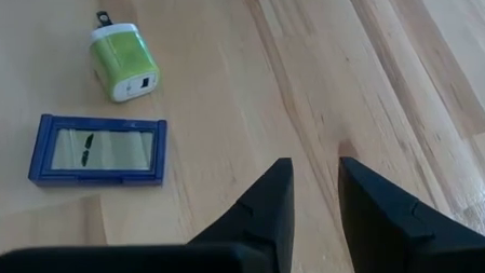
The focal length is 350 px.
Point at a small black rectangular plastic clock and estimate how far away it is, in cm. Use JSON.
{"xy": [93, 151], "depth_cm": 18.2}
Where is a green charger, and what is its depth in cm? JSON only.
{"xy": [124, 65], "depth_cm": 19.1}
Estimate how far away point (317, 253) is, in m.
0.210
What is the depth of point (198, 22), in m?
0.253
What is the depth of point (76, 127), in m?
0.183
